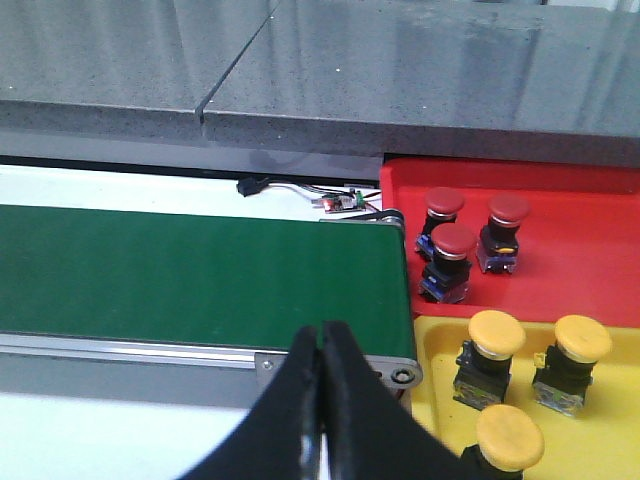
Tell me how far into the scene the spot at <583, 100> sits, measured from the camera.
Maybe 62.0cm.
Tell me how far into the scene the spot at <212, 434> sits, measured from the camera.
Maybe 36.5cm.
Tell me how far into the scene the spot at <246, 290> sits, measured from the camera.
Maybe 38.0cm.
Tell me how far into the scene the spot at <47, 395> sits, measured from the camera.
Maybe 38.8cm.
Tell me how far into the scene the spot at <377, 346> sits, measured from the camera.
Maybe 33.9cm.
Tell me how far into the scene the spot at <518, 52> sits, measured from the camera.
Maybe 76.7cm.
